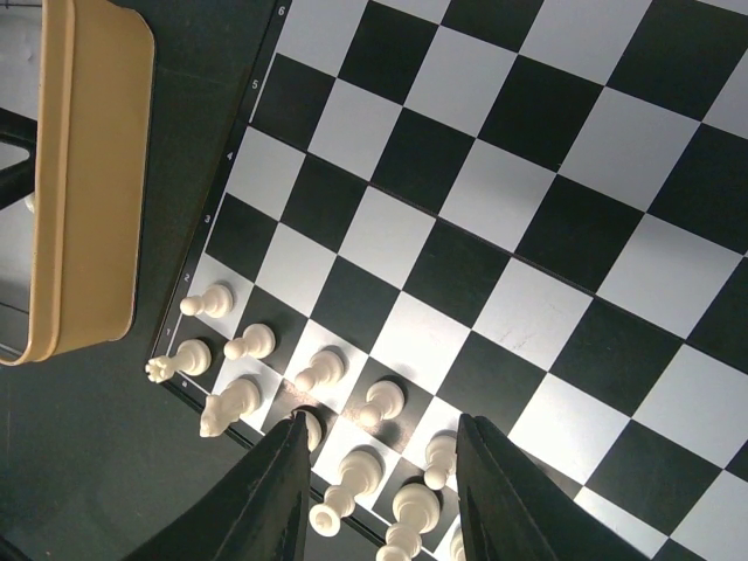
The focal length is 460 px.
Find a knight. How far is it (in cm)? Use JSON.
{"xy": [228, 404], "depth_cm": 20.0}
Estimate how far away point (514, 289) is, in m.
0.17
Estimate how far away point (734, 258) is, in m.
0.14
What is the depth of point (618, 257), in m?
0.16
